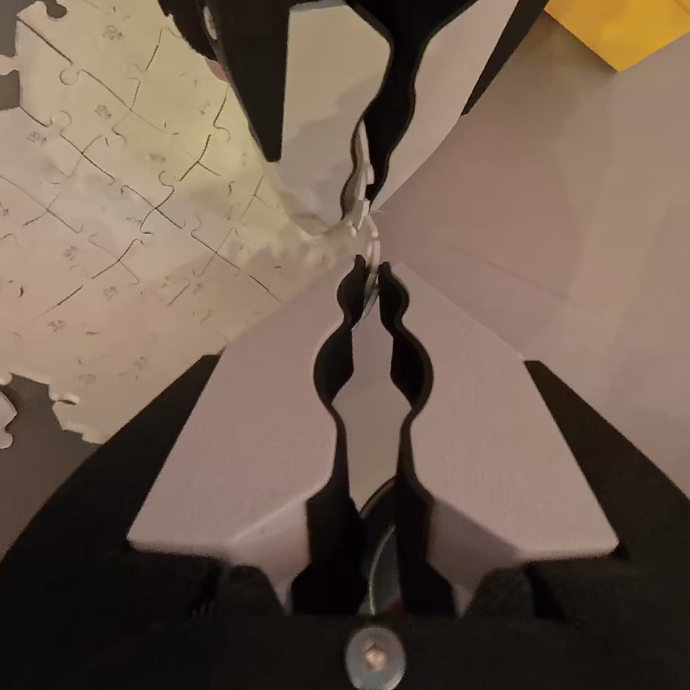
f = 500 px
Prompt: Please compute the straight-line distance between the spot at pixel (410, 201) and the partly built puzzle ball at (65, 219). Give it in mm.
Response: Somewhere around 130 millimeters.

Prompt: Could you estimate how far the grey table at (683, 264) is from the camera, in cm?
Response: Close to 22.3 centimeters.

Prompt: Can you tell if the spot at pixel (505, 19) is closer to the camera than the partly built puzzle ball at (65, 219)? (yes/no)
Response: Yes.

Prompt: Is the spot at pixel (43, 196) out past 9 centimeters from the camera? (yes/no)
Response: Yes.

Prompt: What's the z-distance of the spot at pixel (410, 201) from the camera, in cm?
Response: Roughly 21.1 centimeters.

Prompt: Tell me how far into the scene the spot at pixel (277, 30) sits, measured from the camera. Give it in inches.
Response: About 3.8 inches from the camera.

